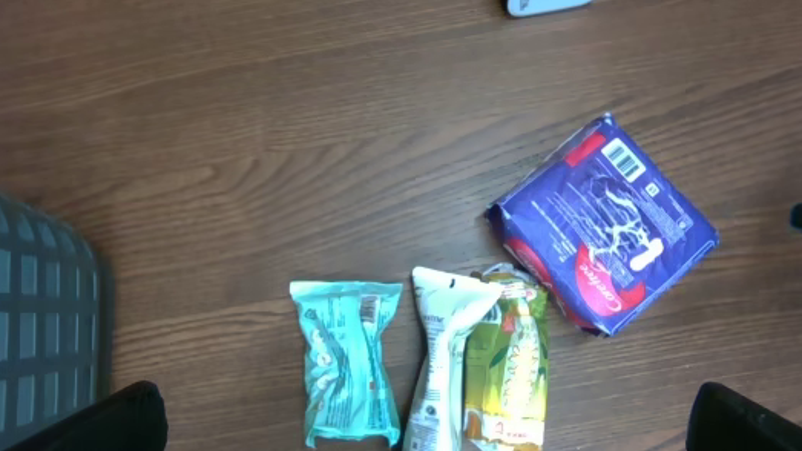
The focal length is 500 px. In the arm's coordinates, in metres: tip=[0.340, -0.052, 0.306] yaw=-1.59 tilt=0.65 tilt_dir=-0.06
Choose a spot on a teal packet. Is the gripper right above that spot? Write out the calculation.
Teal packet: pixel (347, 364)
Going straight down, the gripper lands at: (403, 350)
Gap right in the image ≈ -0.043 m
Gap up in the image ≈ -0.010 m
Image right, in the arm's axes = (cos(yaw), sin(yaw)) = (cos(-1.59), sin(-1.59)) = (-0.019, -1.000)
Image up, in the arm's axes = (-sin(yaw), cos(yaw)) = (1.000, -0.019)
Move = gap right × image right + gap up × image up = -0.043 × (-0.019, -1.000) + (-0.010) × (1.000, -0.019) = (-0.009, 0.043) m
New position = tip + move = (0.340, -0.052) + (-0.009, 0.043) = (0.331, -0.009) m
Distance to move = √((-0.009)² + 0.043²) = 0.044 m
Lined up (within 0.02 m)? 0.044 ≥ 0.02, so no
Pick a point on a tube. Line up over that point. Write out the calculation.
Tube: pixel (439, 387)
Going straight down, the gripper lands at: (403, 350)
Gap right in the image ≈ 0.024 m
Gap up in the image ≈ -0.023 m
Image right, in the arm's axes = (cos(yaw), sin(yaw)) = (cos(-1.59), sin(-1.59)) = (-0.019, -1.000)
Image up, in the arm's axes = (-sin(yaw), cos(yaw)) = (1.000, -0.019)
Move = gap right × image right + gap up × image up = 0.024 × (-0.019, -1.000) + (-0.023) × (1.000, -0.019) = (-0.023, -0.024) m
New position = tip + move = (0.340, -0.052) + (-0.023, -0.024) = (0.317, -0.076) m
Distance to move = √((-0.023)² + (-0.024)²) = 0.033 m
Lined up to begin with (within 0.02 m)? 0.033 ≥ 0.02, so no
